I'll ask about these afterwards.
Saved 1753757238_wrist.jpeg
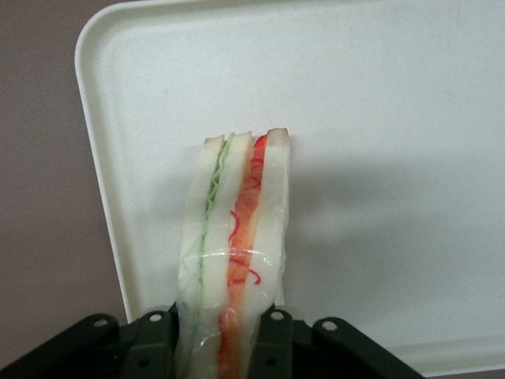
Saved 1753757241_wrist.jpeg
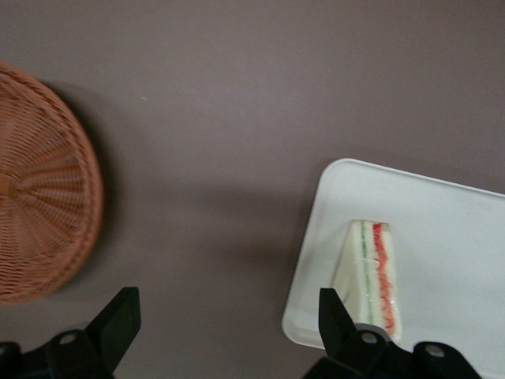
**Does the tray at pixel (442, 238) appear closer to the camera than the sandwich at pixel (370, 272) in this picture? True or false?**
False

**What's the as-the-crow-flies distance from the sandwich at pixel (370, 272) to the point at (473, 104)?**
246 mm

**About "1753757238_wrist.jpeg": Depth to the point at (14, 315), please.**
218 mm

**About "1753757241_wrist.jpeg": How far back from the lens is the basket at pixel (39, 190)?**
392 mm

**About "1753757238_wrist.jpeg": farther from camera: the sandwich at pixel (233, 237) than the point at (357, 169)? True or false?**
False

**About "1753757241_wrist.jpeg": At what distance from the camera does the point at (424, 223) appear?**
403 mm

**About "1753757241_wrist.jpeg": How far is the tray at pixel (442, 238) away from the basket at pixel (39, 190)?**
531 mm

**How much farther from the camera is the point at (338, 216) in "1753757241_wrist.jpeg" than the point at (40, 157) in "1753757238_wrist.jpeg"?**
205 mm

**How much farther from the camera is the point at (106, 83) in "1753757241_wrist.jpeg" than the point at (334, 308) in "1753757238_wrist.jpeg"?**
160 mm

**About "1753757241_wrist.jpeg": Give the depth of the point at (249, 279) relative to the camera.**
423 mm

